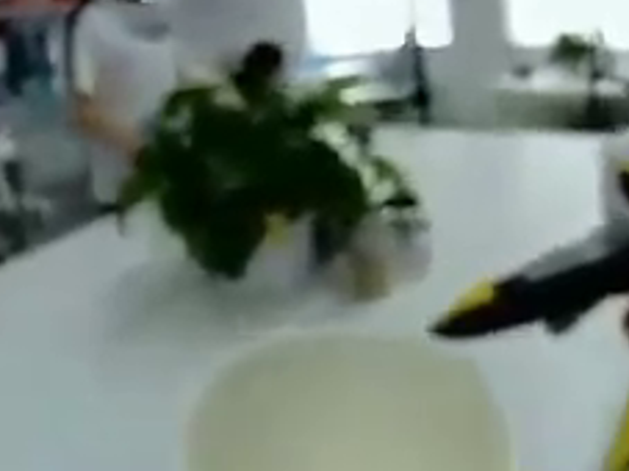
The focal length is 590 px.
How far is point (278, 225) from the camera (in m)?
0.777
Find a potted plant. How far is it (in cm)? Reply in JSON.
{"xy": [236, 173], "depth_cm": 69.5}
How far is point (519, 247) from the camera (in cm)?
91.7
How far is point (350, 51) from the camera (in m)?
6.036
